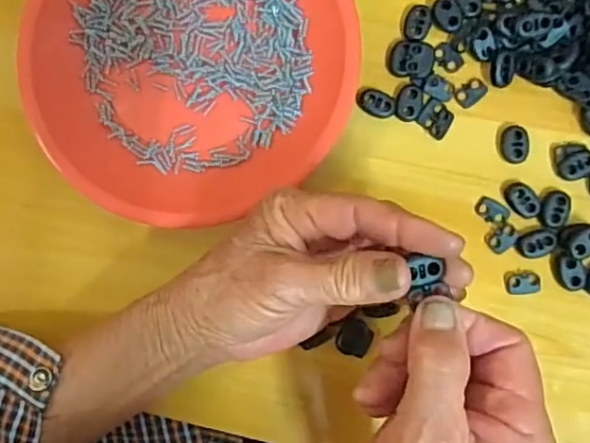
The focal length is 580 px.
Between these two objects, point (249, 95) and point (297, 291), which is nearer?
point (297, 291)

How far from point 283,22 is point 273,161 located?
3.34 inches

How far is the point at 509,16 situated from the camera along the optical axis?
0.344 m

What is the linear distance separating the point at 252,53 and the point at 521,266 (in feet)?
0.660

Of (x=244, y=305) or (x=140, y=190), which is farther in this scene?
(x=140, y=190)

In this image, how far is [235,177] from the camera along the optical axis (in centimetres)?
34.5

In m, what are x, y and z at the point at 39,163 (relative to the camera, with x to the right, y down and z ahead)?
(-0.161, -0.037, 0.345)

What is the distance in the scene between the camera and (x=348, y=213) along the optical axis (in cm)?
27.8

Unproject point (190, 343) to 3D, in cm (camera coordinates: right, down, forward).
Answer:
(-5.5, 6.2, 29.6)

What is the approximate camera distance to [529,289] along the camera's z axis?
36.4cm

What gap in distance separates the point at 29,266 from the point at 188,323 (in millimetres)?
134

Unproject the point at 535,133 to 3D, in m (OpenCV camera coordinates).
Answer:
(0.137, -0.052, 0.363)

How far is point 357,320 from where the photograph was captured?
0.358 meters

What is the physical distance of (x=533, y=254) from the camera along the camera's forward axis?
0.363 metres

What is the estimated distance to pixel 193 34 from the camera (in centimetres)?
34.6

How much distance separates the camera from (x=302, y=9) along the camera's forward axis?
345 mm

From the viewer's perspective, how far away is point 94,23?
1.114ft

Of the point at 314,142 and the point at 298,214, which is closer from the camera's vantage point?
the point at 298,214

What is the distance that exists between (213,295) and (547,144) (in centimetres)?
22.0

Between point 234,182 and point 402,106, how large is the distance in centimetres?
10.9

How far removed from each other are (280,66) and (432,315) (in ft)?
0.565
